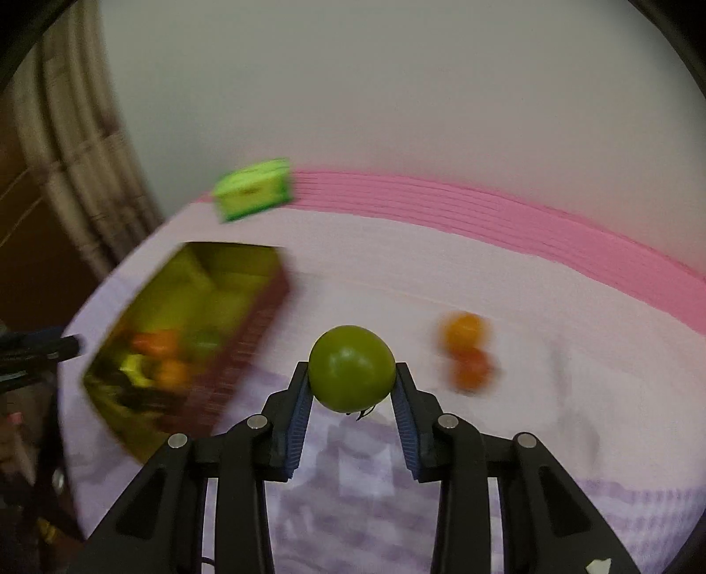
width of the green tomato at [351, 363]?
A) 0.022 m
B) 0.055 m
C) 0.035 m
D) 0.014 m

C

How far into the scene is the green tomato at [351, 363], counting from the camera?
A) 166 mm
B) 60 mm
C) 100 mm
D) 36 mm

C

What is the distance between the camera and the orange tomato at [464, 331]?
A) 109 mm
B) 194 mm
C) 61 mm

B

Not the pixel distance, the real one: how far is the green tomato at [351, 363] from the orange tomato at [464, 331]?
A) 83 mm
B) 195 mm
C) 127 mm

C

